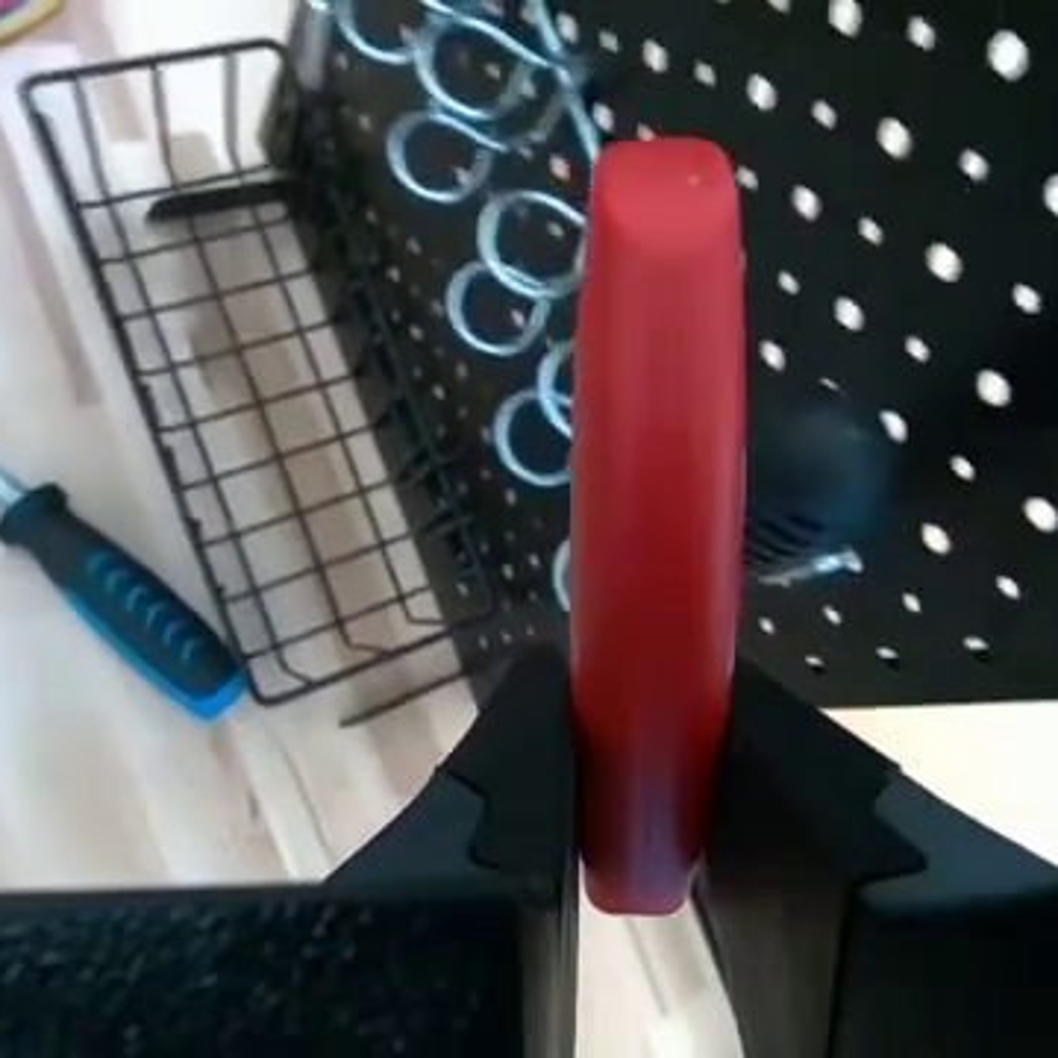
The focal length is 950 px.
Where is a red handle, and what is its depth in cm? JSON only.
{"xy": [659, 292], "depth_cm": 7.5}
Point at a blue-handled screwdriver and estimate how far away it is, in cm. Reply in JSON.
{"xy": [130, 606], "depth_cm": 38.7}
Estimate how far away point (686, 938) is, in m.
0.504
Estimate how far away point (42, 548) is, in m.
0.384
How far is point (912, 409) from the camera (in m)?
0.194
